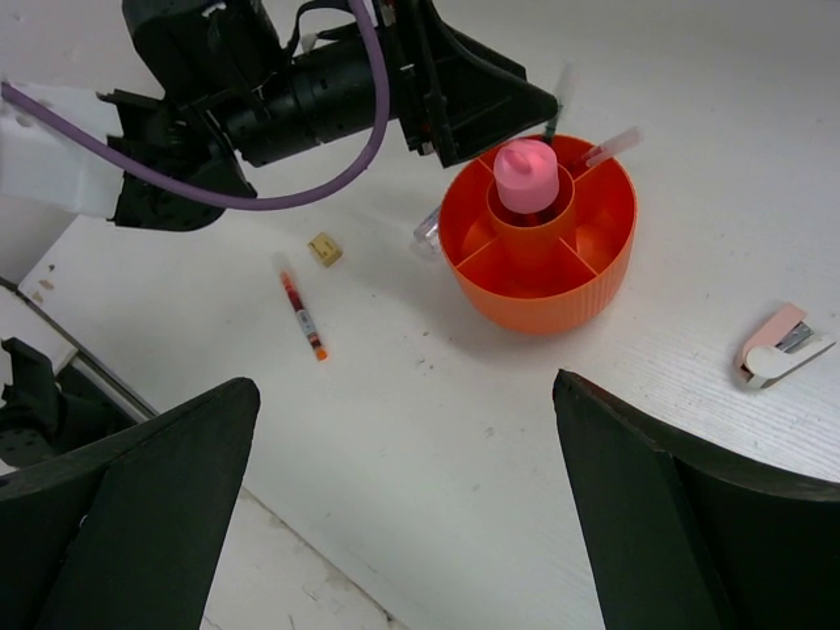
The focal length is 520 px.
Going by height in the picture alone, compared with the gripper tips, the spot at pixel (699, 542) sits lower.
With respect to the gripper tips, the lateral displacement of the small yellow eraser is 94 mm to the left.
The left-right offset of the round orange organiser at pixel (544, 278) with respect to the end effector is 104 mm to the right.
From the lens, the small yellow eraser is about 537 mm away.
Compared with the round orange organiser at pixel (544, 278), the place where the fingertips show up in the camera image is lower.
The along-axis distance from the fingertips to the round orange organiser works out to 212 mm.
